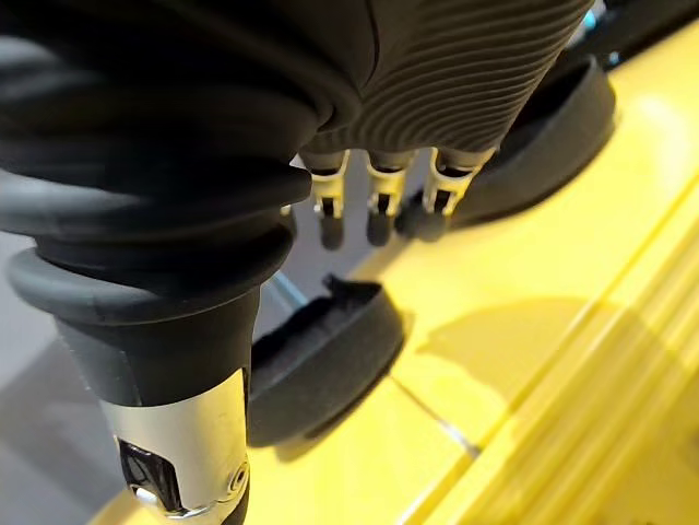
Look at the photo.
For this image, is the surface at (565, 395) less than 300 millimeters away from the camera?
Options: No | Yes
Yes
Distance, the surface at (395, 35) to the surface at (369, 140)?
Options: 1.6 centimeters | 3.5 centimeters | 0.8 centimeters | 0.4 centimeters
3.5 centimeters
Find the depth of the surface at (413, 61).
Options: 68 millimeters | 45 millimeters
68 millimeters
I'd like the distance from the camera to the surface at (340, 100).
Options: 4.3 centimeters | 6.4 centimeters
6.4 centimeters
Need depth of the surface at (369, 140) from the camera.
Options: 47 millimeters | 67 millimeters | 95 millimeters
95 millimeters
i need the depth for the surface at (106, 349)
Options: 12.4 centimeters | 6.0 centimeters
6.0 centimeters
